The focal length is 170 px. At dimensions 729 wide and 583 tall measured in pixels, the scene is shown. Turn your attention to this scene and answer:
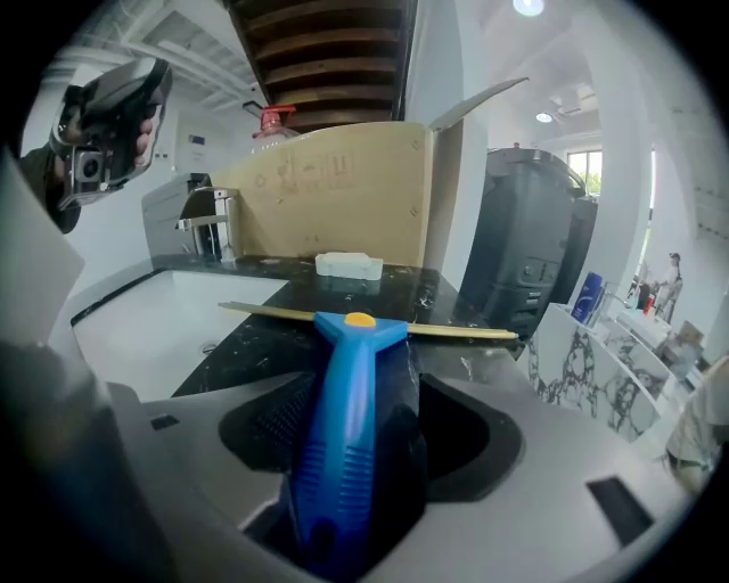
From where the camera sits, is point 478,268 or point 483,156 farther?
point 478,268

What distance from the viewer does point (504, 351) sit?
0.147 meters

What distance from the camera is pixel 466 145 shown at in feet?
1.334

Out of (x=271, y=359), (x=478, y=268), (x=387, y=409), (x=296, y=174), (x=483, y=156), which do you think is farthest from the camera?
(x=478, y=268)

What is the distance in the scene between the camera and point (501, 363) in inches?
5.19

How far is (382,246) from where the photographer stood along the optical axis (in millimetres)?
368

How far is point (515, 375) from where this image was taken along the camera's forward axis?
0.387ft

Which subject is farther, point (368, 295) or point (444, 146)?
point (444, 146)

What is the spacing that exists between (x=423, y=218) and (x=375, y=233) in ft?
0.346

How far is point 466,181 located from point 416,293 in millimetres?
479

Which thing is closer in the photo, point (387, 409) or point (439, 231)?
point (387, 409)

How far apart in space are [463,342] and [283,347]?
7.01 inches

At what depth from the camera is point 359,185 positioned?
0.978 ft

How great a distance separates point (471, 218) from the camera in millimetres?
510

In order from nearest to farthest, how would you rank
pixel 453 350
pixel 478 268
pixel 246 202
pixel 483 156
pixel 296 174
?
pixel 453 350
pixel 296 174
pixel 246 202
pixel 483 156
pixel 478 268

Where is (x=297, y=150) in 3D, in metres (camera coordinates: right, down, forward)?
(-0.132, -0.269, 0.268)

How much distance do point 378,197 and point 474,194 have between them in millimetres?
402

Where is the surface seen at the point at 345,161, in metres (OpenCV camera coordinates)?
(-0.037, -0.237, 0.274)

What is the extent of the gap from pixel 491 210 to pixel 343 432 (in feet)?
2.879

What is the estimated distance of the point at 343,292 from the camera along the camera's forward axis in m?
0.252

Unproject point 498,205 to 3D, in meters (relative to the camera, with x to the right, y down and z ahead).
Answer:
(0.563, -0.353, 0.576)

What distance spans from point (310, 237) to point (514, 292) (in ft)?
2.781

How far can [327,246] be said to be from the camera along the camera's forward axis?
0.379 metres
